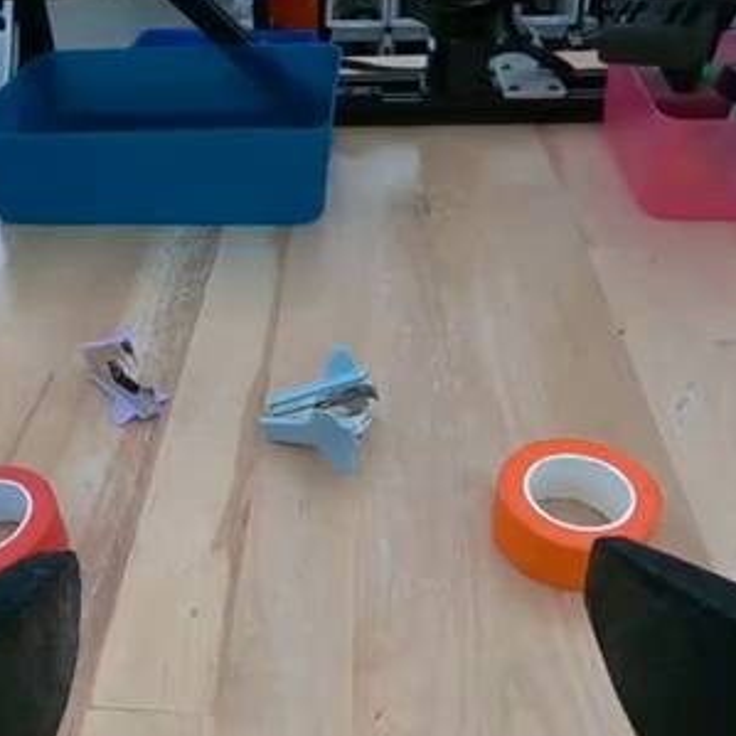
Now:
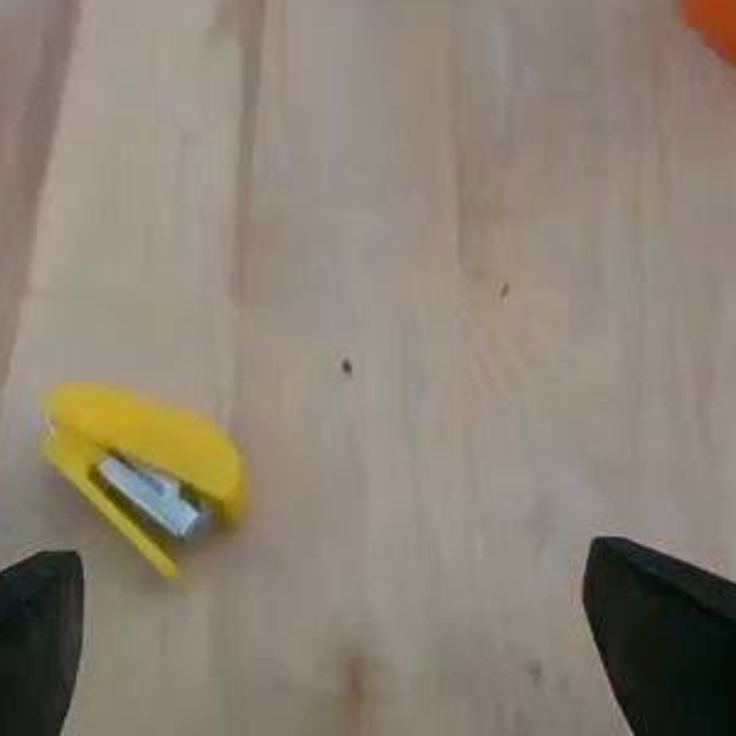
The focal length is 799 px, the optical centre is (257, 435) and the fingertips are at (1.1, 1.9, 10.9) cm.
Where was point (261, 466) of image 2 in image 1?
out of view
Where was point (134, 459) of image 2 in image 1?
out of view
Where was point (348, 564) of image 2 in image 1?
out of view
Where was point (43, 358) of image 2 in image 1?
out of view
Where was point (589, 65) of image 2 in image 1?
[436, 568]
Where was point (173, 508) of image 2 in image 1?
out of view
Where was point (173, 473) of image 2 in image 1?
out of view
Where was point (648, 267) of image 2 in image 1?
[467, 699]
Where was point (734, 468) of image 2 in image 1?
out of view
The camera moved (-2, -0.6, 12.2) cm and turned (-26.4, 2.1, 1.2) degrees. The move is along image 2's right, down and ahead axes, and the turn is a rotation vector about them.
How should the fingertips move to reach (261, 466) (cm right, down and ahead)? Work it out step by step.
Match in image 1: out of view, so can't triangulate
Depth ≈ 15.5 cm
Right of the camera = (x − centre x) × depth ÷ focal length = (261 − 257) × 15.5 ÷ 799 = 0.1 cm
Down from the camera = (y − centre y) × depth ÷ focal length = (466 − 435) × 15.5 ÷ 799 = 0.6 cm
From the fingertips = (right, down, depth) − fingertips = (0.1, 0.6, 15.5) − (1.1, 1.9, 10.9) = (-1.0, -1.3, 4.6) cm
Between the fingers? no
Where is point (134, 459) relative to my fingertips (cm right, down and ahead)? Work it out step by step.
Match in image 1: out of view, so can't triangulate
Depth ≈ 14.1 cm
Right of the camera = (x − centre x) × depth ÷ focal length = (134 − 257) × 14.1 ÷ 799 = -2.2 cm
Down from the camera = (y − centre y) × depth ÷ focal length = (459 − 435) × 14.1 ÷ 799 = 0.4 cm
From the fingertips = (right, down, depth) − fingertips = (-2.2, 0.4, 14.1) − (1.1, 1.9, 10.9) = (-3.3, -1.5, 3.2) cm
Between the fingers? no
